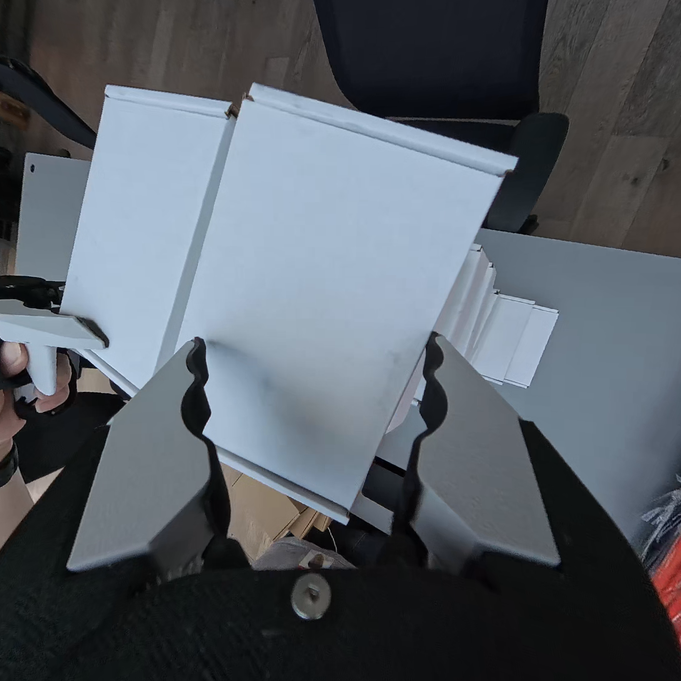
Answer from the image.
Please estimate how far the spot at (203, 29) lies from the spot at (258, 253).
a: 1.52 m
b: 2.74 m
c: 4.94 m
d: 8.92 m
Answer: b
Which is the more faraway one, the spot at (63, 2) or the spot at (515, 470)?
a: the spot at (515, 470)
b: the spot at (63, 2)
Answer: b
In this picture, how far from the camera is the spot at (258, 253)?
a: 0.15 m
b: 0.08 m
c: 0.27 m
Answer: a
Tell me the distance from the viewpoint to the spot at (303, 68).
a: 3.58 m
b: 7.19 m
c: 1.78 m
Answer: c
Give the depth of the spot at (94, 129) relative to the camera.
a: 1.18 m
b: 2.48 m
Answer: b
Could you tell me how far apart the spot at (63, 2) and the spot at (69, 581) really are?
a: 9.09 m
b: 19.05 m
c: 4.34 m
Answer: c
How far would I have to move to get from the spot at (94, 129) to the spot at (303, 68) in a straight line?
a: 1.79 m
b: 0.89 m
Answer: a
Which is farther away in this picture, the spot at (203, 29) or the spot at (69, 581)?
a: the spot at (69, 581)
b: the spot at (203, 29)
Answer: b
